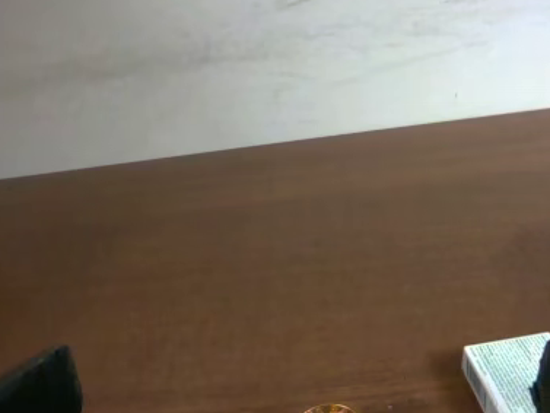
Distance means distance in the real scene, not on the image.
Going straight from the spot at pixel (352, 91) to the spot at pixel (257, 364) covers 37.8 centimeters.
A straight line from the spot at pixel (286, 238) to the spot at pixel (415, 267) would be 12.3 centimeters long.
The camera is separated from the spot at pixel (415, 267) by 36.6 centimeters.
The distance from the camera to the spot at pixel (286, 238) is 43.6 centimeters.
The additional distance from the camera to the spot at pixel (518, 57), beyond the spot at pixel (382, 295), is 19.2 centimeters.
